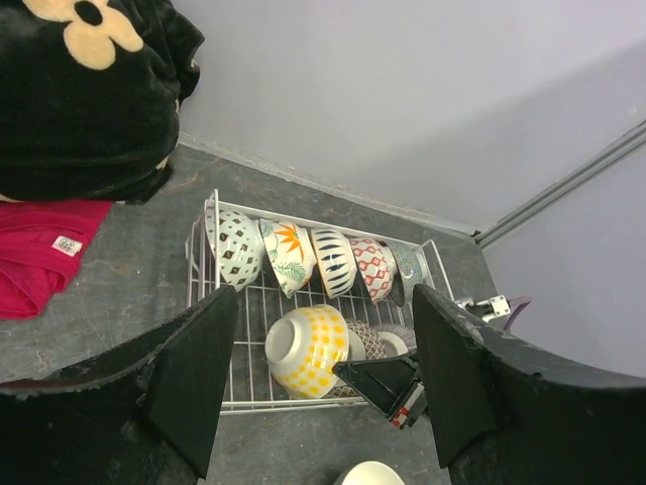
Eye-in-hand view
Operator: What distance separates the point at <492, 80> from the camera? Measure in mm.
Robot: Approximately 660 mm.
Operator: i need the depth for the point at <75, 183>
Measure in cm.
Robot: Maybe 46.6 cm.
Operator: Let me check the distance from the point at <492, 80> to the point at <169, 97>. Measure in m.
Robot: roughly 0.514 m
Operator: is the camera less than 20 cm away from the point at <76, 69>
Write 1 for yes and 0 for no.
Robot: 0
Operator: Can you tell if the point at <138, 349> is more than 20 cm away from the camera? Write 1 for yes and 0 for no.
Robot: 0
